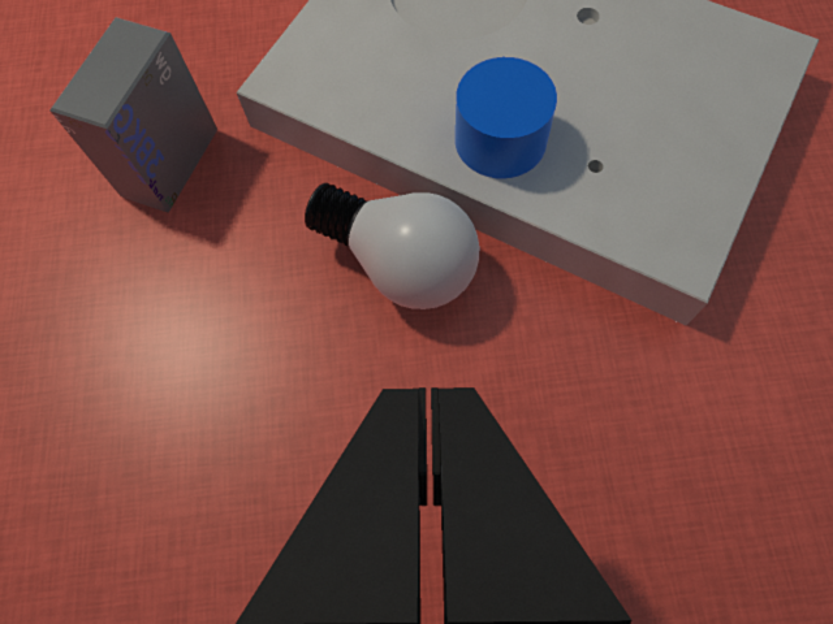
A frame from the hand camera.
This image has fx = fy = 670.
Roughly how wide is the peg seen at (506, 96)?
~31 mm.
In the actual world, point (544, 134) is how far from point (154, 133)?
~126 mm.
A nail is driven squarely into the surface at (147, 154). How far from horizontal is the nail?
~0 degrees.
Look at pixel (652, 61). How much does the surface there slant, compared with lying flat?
~0 degrees.
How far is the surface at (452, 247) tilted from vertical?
~51 degrees.
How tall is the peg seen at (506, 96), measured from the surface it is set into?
~22 mm.
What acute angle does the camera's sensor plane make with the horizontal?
~22 degrees.
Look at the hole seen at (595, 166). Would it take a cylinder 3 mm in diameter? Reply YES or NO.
YES.
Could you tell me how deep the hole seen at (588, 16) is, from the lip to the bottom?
~5 mm.
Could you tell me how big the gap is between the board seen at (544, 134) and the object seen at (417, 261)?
~6 mm.
